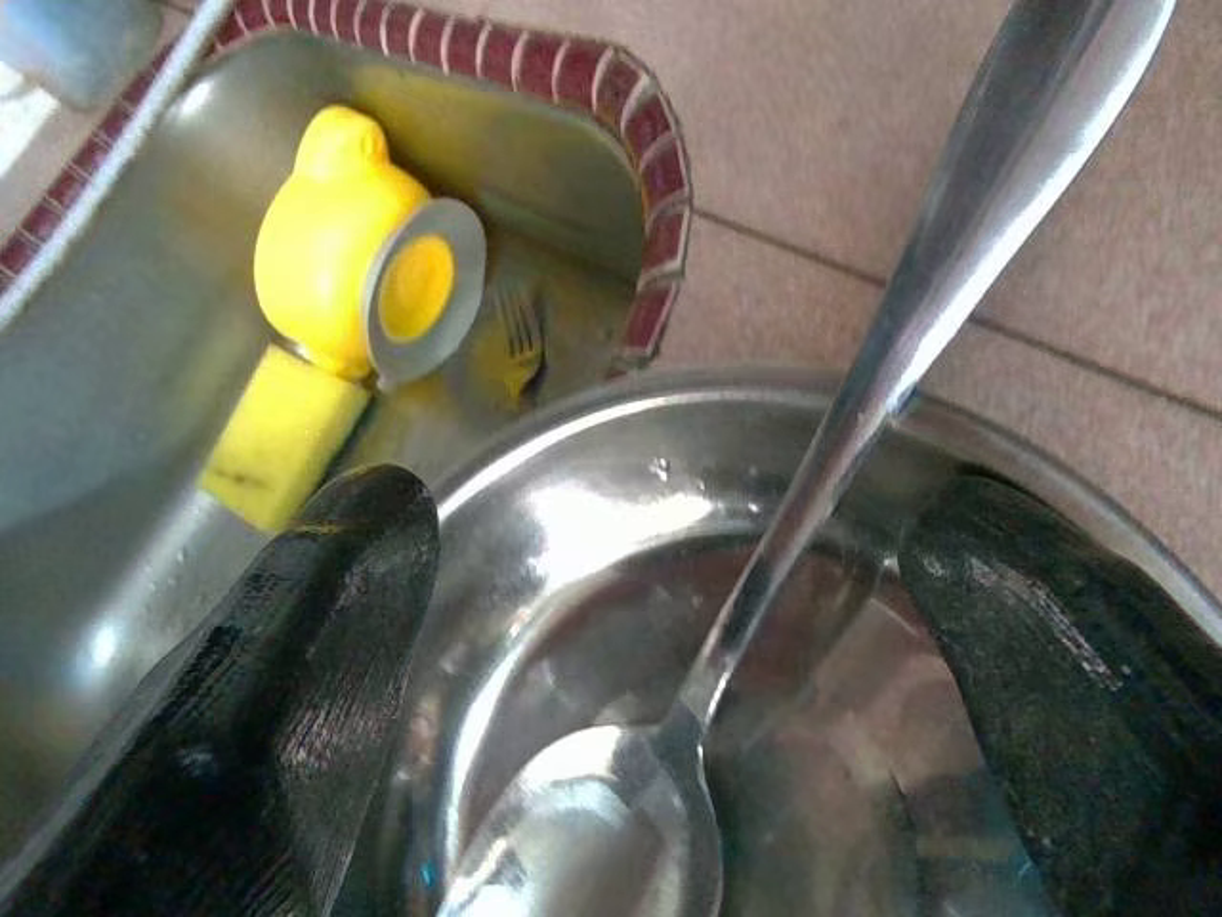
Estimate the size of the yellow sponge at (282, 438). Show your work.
True size: about 8.6 cm
Edges: (242, 516), (320, 369)
Size in pixels = sqrt((320 - 242)^2 + (516 - 369)^2) = 166 px
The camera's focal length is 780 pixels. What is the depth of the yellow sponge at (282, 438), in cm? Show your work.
Distance = focal length * true size / size in pixels = 780 * 8.6 / 166 = 40.4 cm
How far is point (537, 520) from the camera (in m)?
0.14
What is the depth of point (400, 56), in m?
0.27
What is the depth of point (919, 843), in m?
0.11
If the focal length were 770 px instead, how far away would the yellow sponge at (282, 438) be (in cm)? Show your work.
Distance = focal length * true size / size in pixels = 770 * 8.6 / 166 = 39.9 cm
